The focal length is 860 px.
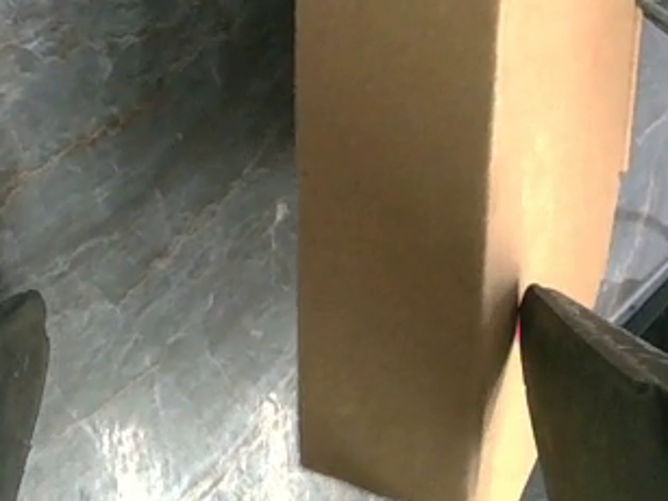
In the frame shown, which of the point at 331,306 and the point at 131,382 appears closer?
the point at 331,306

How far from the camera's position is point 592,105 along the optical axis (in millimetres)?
208

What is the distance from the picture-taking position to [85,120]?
0.509 ft

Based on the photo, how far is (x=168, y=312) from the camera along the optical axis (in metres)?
0.183

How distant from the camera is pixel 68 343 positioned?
0.536 feet

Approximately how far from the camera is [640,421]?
101 mm

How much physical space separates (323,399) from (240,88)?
0.078 metres

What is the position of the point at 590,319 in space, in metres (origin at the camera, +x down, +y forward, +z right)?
(0.010, 0.132, 0.039)

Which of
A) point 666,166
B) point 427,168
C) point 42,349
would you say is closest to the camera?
point 427,168

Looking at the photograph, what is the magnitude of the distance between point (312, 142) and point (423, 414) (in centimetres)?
4.6

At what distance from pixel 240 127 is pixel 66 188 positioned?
1.84 inches

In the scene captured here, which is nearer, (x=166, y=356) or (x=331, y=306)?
(x=331, y=306)

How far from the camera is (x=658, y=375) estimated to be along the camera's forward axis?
10.5 cm

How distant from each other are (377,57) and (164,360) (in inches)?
3.70

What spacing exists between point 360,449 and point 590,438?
1.53 inches

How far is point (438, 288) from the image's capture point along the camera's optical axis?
12.8 centimetres

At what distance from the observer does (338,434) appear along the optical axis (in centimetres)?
14.1

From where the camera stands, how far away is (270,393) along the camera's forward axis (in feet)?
0.718

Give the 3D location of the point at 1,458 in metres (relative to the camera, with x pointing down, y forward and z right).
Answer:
(0.031, 0.125, -0.049)

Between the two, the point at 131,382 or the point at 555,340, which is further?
the point at 131,382

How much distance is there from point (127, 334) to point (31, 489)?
0.035 metres

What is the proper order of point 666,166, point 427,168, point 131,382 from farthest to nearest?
1. point 666,166
2. point 131,382
3. point 427,168

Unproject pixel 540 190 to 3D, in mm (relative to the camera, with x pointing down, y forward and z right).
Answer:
(-11, 157, 38)
